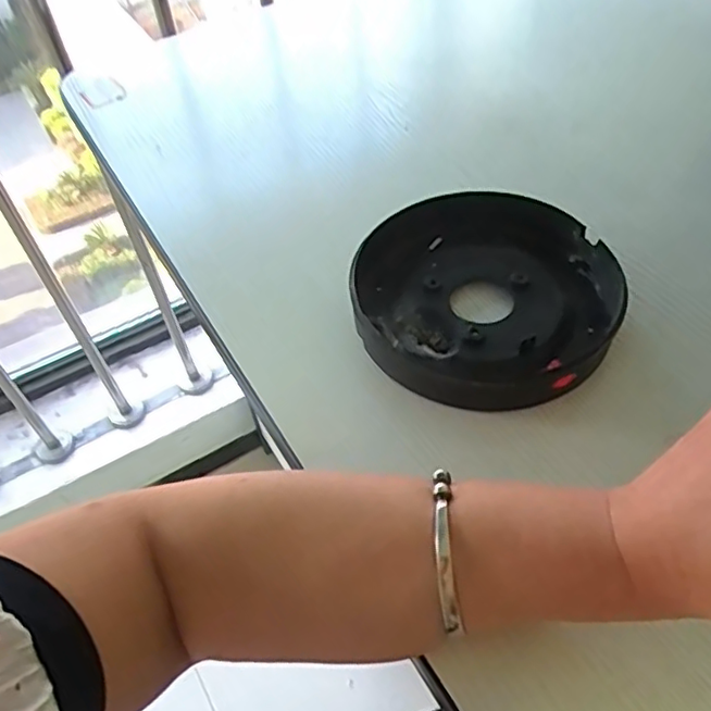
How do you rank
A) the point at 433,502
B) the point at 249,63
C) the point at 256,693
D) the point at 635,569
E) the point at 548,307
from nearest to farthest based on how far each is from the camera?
the point at 635,569 < the point at 433,502 < the point at 548,307 < the point at 249,63 < the point at 256,693

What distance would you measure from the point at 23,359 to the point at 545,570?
1181 mm

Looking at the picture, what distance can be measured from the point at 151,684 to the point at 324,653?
0.08 metres

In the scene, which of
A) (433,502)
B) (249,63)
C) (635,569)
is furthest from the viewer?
(249,63)

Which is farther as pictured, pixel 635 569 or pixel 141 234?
pixel 141 234

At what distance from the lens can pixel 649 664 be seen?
271 millimetres

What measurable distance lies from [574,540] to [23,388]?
3.580ft

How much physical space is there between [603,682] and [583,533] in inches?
3.00

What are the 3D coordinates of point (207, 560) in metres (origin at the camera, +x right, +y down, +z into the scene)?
(-0.061, 0.084, 0.272)

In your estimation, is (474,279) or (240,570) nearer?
(240,570)

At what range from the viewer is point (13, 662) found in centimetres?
21.4

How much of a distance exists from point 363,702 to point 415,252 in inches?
30.85

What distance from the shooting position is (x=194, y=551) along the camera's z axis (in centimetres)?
27.3

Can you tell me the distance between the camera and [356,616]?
248mm

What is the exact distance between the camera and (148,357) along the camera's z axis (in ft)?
3.94

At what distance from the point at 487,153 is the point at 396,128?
0.634 feet

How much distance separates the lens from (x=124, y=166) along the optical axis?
1.914 feet

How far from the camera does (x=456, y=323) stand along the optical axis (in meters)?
0.39

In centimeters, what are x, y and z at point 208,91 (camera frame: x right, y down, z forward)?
(-16.2, -29.1, 72.9)

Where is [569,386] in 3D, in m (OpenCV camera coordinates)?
(0.113, 0.016, 0.349)

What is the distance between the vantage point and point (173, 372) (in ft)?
3.81

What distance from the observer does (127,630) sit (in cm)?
27.4

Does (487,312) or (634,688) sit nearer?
(634,688)
